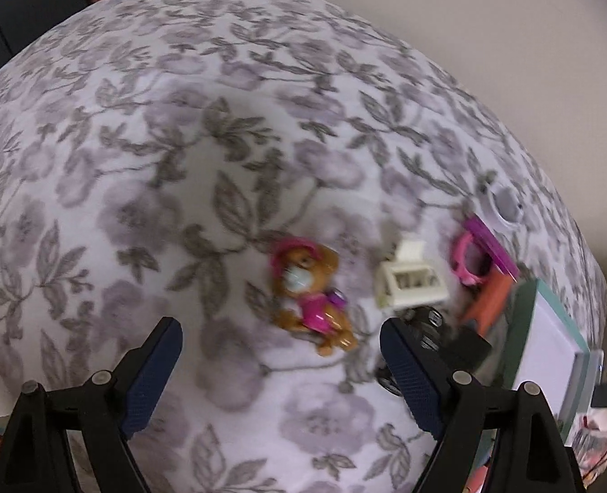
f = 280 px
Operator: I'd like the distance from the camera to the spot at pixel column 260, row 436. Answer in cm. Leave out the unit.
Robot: 15.7
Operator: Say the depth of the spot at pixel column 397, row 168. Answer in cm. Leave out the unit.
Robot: 25.1
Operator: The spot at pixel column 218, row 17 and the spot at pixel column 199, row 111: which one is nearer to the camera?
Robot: spot at pixel column 199, row 111
